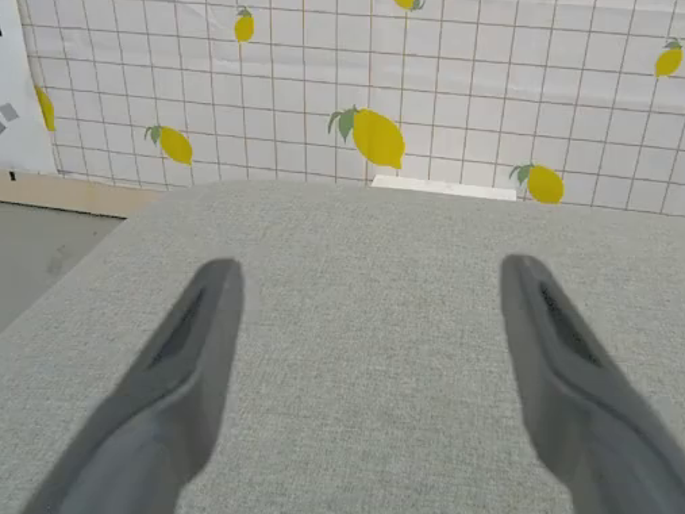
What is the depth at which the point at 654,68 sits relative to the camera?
0.811 meters

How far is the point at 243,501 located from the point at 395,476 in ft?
0.187

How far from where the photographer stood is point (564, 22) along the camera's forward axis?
808 mm

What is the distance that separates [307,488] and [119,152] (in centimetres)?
90.5

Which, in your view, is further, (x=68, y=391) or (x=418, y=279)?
(x=418, y=279)

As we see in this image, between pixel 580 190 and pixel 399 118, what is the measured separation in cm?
26.7

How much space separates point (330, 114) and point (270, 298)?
0.621m

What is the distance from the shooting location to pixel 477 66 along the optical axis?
0.860 meters

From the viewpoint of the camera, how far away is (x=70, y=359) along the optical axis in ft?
1.072

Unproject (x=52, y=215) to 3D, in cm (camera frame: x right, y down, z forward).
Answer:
(-50.7, -7.3, 114.7)

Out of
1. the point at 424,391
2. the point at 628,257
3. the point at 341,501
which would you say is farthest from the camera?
the point at 628,257

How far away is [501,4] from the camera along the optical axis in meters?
0.812

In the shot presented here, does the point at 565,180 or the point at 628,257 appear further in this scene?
the point at 565,180

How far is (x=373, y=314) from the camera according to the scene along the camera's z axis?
13.40 inches

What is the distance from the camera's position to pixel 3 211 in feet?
3.786

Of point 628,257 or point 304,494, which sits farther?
point 628,257

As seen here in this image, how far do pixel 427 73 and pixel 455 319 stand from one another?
612mm

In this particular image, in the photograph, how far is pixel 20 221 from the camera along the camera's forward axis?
44.49 inches

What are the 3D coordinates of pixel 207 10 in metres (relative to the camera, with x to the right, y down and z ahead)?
(-0.187, -0.340, 0.898)

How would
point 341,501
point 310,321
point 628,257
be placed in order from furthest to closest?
point 628,257 > point 310,321 > point 341,501

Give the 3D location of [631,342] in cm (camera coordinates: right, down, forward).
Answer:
(13.7, 4.0, 31.6)

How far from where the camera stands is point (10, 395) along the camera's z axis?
306mm

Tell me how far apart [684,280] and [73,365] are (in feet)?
1.062
